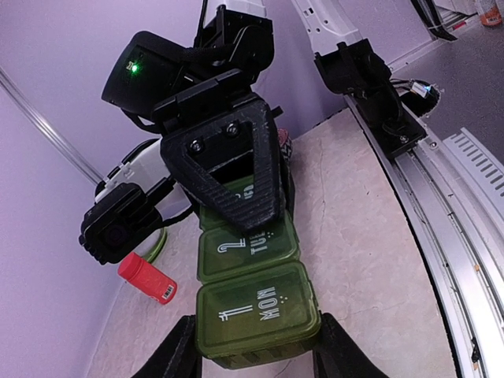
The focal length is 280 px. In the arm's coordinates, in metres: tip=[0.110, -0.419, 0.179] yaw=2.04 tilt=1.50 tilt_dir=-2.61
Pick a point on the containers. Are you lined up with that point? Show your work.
Containers: pixel (252, 307)
Where the gripper would land if lowered straight down: (256, 327)
Gap right in the picture ~ 0.009 m
Gap up in the picture ~ -0.002 m
Picture right, in the arm's axes = (cos(yaw), sin(yaw)) = (cos(2.04), sin(2.04)) = (-0.452, 0.892)
Picture up, in the arm's axes = (-sin(yaw), cos(yaw)) = (-0.892, -0.452)
Move = gap right * picture right + gap up * picture up = 0.009 * (-0.452, 0.892) + (-0.002) * (-0.892, -0.452) = (-0.002, 0.009) m
Target = tip + move = (0.110, -0.419) + (-0.002, 0.009) = (0.108, -0.410) m
Length of the move = sqrt((-0.002)**2 + 0.009**2) = 0.009 m
Lined up (within 0.02 m)? 0.009 < 0.02, so yes
